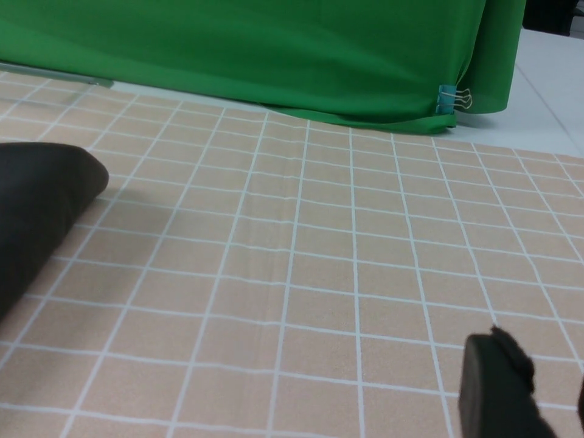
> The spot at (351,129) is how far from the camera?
About 62.2 cm from the camera.
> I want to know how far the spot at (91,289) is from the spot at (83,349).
It's about 5.1 cm.
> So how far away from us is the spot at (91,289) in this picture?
That's 35.9 cm.
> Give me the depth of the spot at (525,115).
It's about 73.5 cm away.
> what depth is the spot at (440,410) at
Depth: 29.9 cm.
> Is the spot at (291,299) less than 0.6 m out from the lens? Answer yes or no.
yes
